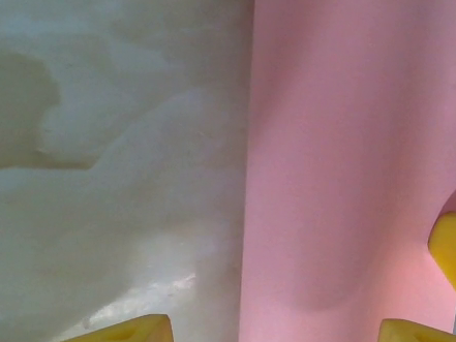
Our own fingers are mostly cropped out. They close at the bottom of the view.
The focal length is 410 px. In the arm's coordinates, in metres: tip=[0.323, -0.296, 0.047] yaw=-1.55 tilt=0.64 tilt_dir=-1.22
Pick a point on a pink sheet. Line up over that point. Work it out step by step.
Pink sheet: pixel (374, 28)
Spot straight below the gripper: (212, 283)
Offset right in the image ≈ 0.051 m
Offset up in the image ≈ 0.073 m
Image right, in the arm's axes = (cos(yaw), sin(yaw)) = (cos(-1.55), sin(-1.55)) = (0.021, -1.000)
Image up, in the arm's axes = (-sin(yaw), cos(yaw)) = (1.000, 0.021)
Move = offset right × image right + offset up × image up = 0.051 × (0.021, -1.000) + 0.073 × (1.000, 0.021) = (0.074, -0.049) m
Goal = tip + move = (0.323, -0.296) + (0.074, -0.049) = (0.397, -0.345) m
Distance to move = √(0.074² + (-0.049)²) = 0.089 m
Already lined up (within 0.02 m)? 0.089 ≥ 0.02, so no
